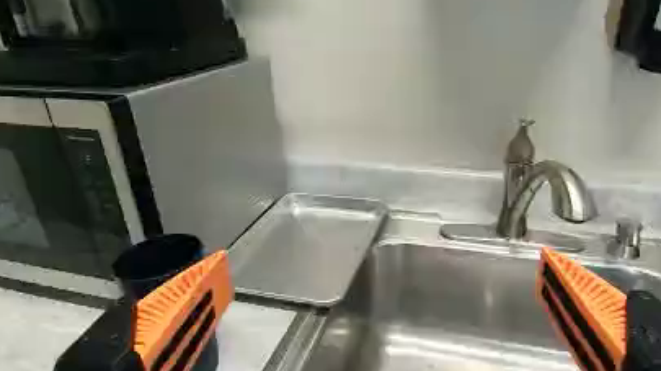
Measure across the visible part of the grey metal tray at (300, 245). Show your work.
True size ≈ 22.8 cm
Edges: (243, 236), (362, 256)
Size in pixels = √((362 − 243)² + (256 − 236)²) = 121 px
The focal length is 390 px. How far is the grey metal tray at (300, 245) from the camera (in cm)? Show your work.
Distance from the camera = focal length × true size / size in pixels = 390 × 22.8 / 121 = 73.5 cm
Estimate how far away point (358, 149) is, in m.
0.87
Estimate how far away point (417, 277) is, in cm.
76.3
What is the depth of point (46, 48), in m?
0.55
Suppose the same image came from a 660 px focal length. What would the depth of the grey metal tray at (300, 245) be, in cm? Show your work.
Distance from the camera = focal length × true size / size in pixels = 660 × 22.8 / 121 = 124.4 cm
